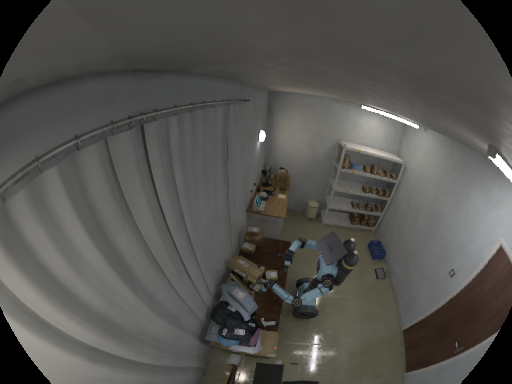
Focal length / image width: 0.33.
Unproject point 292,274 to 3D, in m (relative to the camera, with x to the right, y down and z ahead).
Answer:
(0.599, 1.354, 2.504)

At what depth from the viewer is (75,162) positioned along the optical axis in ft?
0.82

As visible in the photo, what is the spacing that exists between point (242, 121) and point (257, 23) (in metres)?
1.39

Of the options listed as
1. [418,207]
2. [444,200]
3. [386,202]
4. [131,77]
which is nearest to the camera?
[131,77]

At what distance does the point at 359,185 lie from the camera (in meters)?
3.16

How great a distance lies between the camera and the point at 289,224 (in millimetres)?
3554

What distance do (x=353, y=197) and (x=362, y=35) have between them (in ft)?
12.88

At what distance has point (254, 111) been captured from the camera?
210.4 centimetres

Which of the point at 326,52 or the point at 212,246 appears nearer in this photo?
the point at 326,52

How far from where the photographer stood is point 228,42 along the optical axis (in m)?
0.29

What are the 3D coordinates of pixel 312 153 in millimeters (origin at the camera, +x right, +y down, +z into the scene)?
(1138, -776, 3217)

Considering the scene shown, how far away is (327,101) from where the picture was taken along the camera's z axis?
2618mm

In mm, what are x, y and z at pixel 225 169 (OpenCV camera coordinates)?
(-248, -183, 1350)

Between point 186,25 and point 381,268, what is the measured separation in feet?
12.53

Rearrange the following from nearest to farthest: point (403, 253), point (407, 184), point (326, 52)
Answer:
point (326, 52), point (403, 253), point (407, 184)

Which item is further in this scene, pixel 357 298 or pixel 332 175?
pixel 332 175

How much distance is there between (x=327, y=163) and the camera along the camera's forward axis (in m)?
3.24

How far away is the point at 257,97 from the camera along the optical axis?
6.958 feet

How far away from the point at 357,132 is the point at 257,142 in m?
2.00

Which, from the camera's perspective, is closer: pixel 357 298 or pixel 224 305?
pixel 224 305

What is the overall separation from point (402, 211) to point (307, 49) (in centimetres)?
344.9

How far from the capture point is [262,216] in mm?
2545

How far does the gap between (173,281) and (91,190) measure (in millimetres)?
634
